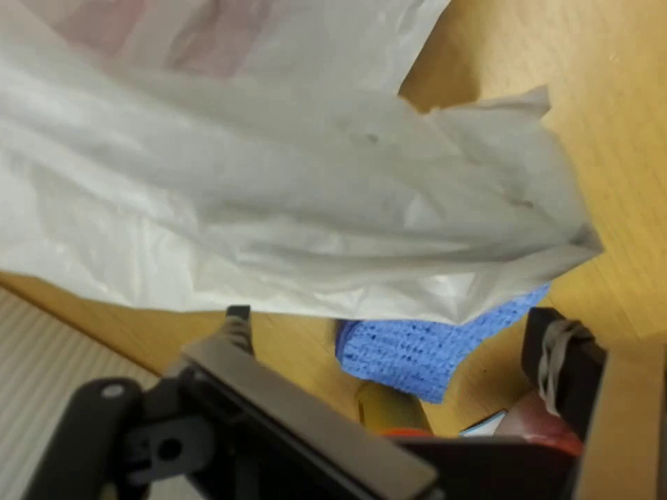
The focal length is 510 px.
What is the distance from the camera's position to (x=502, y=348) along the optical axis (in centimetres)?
29.3

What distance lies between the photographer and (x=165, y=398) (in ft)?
0.349

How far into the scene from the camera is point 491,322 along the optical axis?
0.814 ft

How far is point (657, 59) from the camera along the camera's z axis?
222 millimetres

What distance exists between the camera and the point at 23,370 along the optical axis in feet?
0.787

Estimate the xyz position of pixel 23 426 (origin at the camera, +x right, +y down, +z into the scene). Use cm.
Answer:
(-14.0, 8.0, 22.1)

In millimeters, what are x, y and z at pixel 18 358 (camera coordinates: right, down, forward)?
(-157, 54, 242)

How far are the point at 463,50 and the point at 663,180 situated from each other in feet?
0.371

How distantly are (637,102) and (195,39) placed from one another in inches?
7.46

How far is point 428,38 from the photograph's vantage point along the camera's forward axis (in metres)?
0.216

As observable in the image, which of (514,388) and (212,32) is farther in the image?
(514,388)

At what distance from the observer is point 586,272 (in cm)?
27.1

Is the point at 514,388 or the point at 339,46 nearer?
the point at 339,46

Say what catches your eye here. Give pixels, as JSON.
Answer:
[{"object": "bag", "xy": [194, 187]}]

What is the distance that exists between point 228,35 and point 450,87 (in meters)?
0.097

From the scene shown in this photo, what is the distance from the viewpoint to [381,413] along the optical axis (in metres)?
0.277

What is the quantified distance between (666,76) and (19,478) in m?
0.319

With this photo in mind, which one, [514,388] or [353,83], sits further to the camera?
[514,388]
